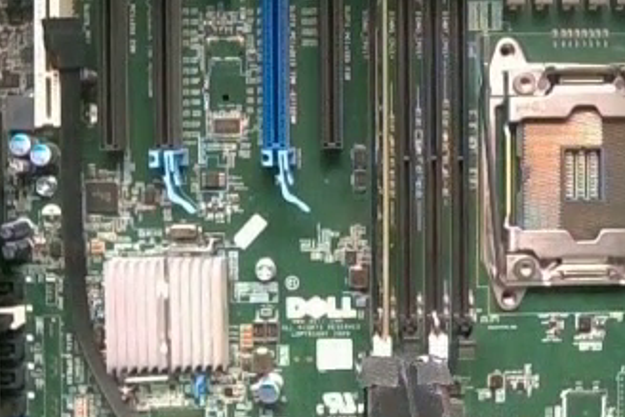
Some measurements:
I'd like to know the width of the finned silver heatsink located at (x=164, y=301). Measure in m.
0.044 m
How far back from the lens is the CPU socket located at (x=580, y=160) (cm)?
28.6 cm
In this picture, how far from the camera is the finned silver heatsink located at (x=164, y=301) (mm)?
275 mm
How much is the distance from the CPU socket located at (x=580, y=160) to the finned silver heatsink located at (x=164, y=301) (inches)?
6.5 in
